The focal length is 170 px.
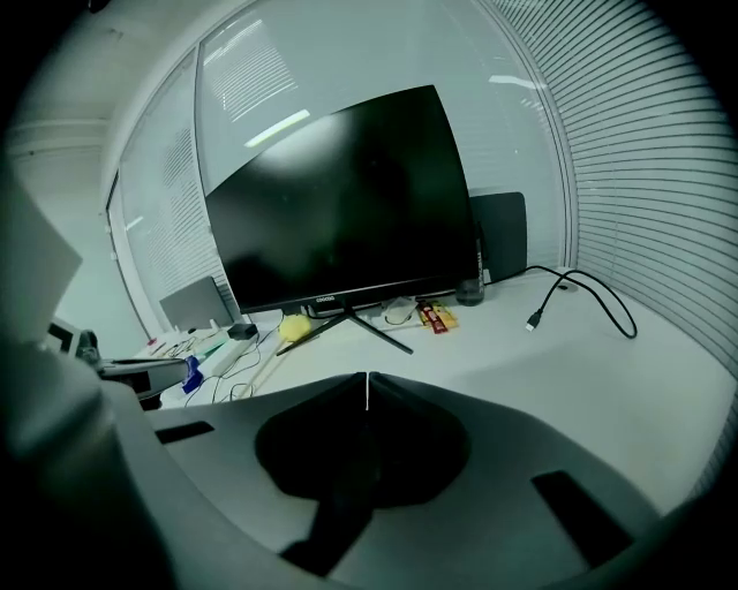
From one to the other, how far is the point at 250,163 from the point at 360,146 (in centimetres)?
25.0

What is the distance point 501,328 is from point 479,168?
422 millimetres

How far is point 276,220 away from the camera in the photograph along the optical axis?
321mm

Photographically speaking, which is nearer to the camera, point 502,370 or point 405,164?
point 502,370

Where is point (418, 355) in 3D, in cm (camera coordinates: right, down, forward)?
(8.7, 11.5, 30.0)

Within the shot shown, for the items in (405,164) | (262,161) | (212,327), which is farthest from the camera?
(212,327)

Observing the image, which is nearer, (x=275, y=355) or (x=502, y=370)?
(x=502, y=370)

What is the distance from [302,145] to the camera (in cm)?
25.5

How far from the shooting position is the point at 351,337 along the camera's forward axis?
0.40 metres

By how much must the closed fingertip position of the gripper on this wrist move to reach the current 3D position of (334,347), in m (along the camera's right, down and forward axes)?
(-0.072, 0.071, 0.272)

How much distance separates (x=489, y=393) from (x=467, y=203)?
0.958 ft

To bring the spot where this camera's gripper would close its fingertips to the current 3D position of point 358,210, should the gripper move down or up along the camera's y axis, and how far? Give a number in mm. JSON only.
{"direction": "up", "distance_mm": 196}

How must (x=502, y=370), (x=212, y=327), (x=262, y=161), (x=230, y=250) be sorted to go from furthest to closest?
(x=212, y=327) → (x=230, y=250) → (x=262, y=161) → (x=502, y=370)

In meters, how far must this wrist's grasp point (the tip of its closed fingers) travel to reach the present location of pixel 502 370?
0.25

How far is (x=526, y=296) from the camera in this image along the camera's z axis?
34.8cm

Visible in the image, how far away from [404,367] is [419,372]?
2.9cm

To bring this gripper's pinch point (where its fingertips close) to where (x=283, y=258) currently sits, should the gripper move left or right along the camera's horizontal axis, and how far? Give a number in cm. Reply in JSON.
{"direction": "left", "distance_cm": 18.1}

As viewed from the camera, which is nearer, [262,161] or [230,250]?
[262,161]

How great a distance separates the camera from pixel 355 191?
0.898ft

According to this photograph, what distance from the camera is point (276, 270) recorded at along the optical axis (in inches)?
14.38

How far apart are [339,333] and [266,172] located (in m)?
0.40

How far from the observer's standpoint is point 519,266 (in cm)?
41.9

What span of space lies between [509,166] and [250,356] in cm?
90.8

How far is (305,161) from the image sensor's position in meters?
0.27

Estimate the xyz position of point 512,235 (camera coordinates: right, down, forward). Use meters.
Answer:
(0.391, -0.156, 0.386)

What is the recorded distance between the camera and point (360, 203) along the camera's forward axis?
0.28 m

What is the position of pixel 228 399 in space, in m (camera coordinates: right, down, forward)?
(-0.305, 0.231, 0.279)
